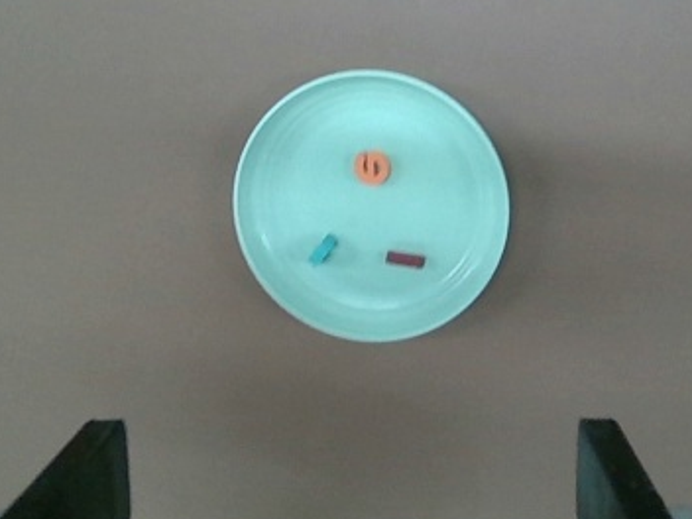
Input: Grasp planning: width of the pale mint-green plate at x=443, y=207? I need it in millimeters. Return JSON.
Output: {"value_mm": 194}
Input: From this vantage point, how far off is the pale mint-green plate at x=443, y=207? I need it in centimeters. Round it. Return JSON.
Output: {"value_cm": 55}
